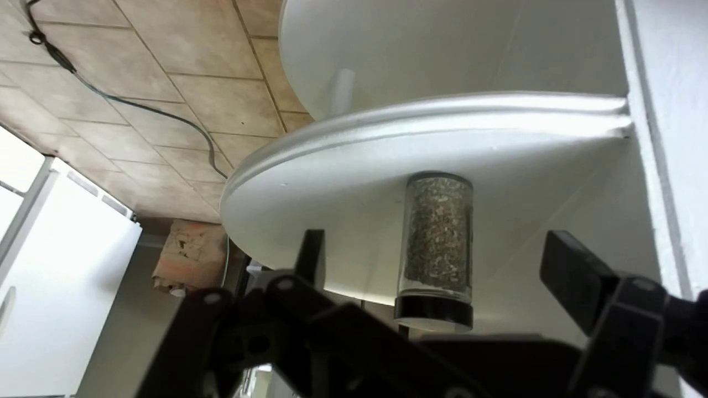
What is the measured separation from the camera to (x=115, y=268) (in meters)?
2.481

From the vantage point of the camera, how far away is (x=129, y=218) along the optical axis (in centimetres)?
256.2

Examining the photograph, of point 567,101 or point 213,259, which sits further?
point 213,259

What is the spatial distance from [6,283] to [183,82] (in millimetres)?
1375

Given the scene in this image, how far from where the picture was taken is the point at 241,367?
0.375 feet

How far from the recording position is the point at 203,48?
112.1cm

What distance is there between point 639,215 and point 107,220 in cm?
270.9

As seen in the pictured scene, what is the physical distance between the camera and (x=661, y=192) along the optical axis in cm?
18.1

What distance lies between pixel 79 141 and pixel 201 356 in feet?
6.835

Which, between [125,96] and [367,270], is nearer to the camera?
[367,270]

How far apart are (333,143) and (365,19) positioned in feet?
1.047

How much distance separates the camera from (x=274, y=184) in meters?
0.297

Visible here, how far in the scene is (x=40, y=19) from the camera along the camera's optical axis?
1.110 meters

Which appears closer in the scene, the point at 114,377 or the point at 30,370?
the point at 30,370

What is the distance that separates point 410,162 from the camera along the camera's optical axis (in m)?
0.245

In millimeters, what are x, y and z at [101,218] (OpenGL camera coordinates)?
(-1468, -103, -2323)

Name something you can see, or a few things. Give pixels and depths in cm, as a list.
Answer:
- jar (438, 232): 23.7 cm

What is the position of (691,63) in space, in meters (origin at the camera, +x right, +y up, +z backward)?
(0.170, 0.070, -0.207)
